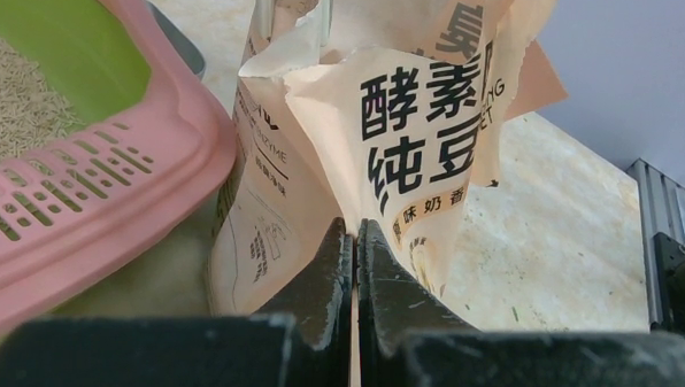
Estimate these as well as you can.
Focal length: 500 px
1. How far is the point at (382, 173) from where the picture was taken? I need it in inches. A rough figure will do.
7
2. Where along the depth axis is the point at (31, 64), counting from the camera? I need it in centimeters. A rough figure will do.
39
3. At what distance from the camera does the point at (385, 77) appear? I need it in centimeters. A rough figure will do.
16
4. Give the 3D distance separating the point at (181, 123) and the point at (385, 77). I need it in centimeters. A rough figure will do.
16
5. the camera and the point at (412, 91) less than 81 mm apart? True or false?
false
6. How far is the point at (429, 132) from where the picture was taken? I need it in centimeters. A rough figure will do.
18
